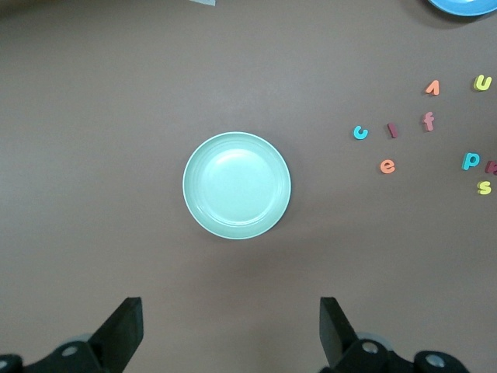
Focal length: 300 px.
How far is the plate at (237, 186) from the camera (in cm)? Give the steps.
Actual size: about 19.7 cm
Edges: (182, 185), (290, 185)
Size in pixels = 290 - 182 = 108 px
Depth = focal length * actual size / size in pixels = 300 * 19.7 / 108 = 54.7 cm
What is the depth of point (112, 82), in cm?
55.7
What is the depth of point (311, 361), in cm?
61.3
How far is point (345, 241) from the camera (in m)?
0.577
